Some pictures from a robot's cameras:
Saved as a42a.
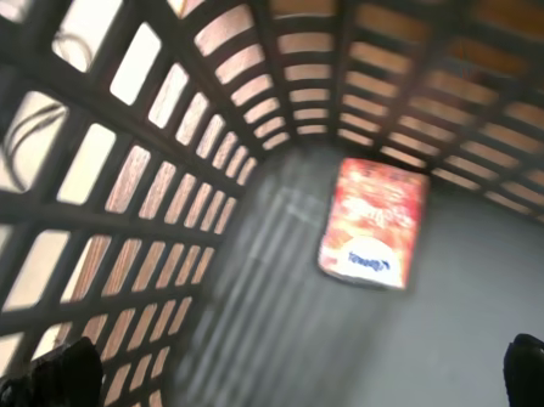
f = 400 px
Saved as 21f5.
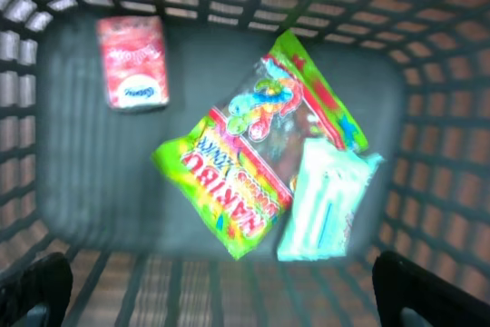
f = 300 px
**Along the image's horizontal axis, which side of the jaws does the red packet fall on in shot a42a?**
Right

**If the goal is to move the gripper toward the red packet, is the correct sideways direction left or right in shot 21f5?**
Left

